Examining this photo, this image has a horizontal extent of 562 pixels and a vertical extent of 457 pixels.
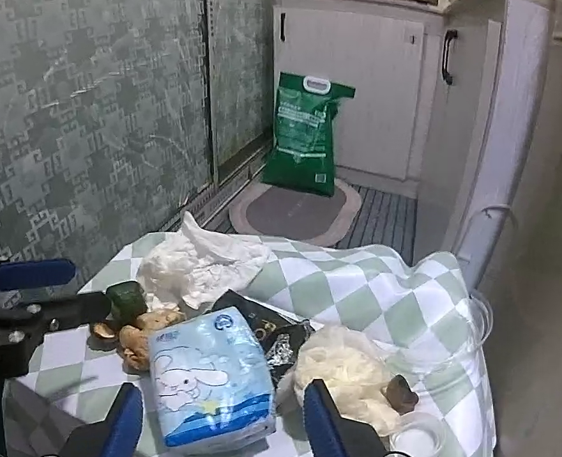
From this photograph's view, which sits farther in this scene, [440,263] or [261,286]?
[440,263]

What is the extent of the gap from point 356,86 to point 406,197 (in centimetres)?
45.3

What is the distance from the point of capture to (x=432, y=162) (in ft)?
3.298

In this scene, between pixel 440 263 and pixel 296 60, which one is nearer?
pixel 440 263

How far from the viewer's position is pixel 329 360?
21.3 cm

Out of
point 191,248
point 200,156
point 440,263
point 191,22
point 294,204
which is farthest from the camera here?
point 294,204

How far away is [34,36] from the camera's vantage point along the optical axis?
1.498 ft

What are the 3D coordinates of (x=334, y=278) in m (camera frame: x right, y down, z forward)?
(0.040, 0.037, 0.289)

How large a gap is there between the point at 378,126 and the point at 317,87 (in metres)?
0.256

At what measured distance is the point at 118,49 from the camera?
64.7 cm

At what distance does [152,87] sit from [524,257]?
75.1cm

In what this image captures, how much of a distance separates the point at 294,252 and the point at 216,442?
199 millimetres

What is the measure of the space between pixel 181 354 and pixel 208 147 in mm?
956

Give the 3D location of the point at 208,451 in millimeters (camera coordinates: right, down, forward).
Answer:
(-32, 104, 160)

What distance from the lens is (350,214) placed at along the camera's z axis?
131.4cm

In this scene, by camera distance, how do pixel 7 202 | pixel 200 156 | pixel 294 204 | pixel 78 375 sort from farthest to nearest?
pixel 294 204
pixel 200 156
pixel 7 202
pixel 78 375

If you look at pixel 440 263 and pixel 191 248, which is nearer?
pixel 191 248

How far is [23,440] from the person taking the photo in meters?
0.204

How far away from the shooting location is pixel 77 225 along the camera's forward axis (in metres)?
0.650

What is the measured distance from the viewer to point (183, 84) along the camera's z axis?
2.927 feet

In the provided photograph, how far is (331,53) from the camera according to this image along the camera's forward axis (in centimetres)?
129.5

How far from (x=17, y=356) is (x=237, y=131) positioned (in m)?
1.277

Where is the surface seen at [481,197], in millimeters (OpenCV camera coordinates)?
(288, -53, 511)
